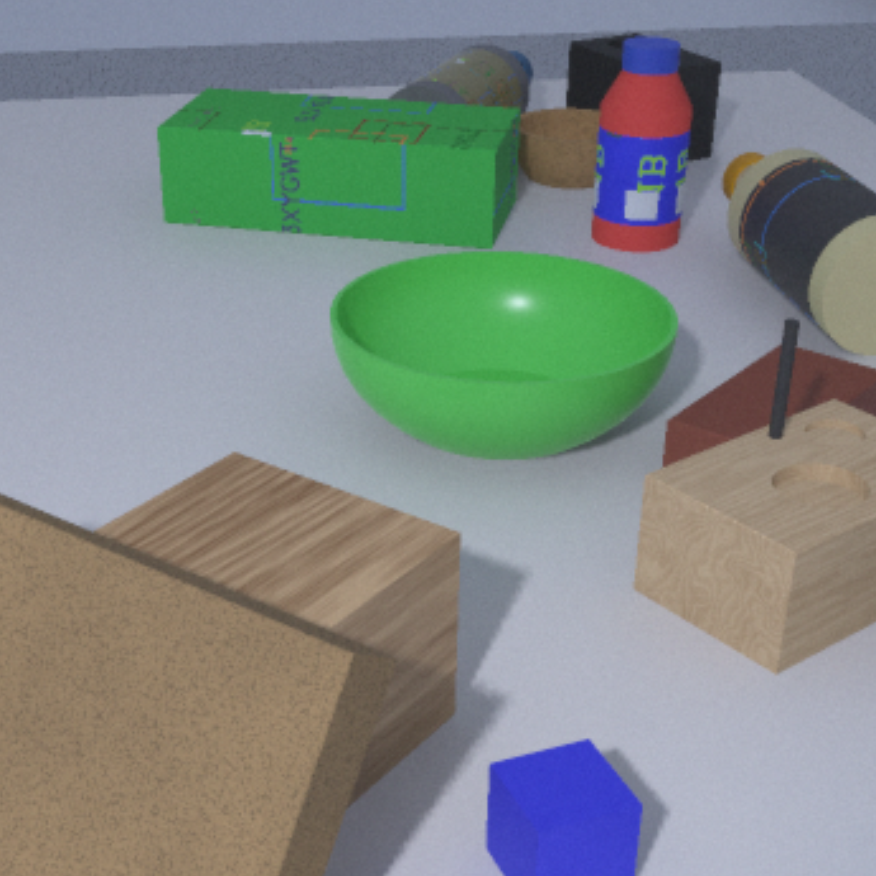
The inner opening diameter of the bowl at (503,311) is 0.142 m.
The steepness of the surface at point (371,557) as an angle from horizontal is 0°.
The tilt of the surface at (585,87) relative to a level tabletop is 90°.
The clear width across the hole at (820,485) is 0.033 m.
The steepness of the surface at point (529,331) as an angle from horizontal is 49°.
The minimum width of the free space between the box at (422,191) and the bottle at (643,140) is 0.051 m.
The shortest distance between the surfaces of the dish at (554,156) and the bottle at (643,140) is 0.053 m.
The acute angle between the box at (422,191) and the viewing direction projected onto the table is 79°.
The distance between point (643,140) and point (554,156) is 0.115 m.
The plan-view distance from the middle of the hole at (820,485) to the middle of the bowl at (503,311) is 0.181 m.
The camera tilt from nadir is 63°.
